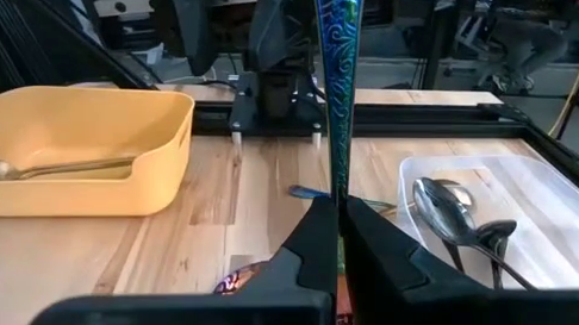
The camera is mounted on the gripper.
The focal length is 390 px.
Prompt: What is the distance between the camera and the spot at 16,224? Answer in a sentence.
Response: Along the camera's viewing axis, the spot at 16,224 is 37.4 centimeters out.

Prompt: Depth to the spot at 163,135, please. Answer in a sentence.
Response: The camera sees the spot at 163,135 at a depth of 48.8 centimeters.

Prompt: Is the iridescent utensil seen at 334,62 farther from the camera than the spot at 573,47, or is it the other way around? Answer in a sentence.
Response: In this photo, of the iridescent utensil seen at 334,62 and the spot at 573,47, the more distant one is the spot at 573,47.

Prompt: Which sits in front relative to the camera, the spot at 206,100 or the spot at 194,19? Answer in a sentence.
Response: Of the two, the spot at 206,100 and the spot at 194,19, the one nearest the camera is the spot at 194,19.

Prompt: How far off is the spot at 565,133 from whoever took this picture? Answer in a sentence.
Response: The camera is separated from the spot at 565,133 by 246.1 centimeters.

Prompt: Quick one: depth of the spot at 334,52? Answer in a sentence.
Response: The depth of the spot at 334,52 is 8.3 centimeters.

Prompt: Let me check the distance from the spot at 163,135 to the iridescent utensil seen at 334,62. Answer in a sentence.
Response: The spot at 163,135 and the iridescent utensil seen at 334,62 are 43.7 centimeters apart.

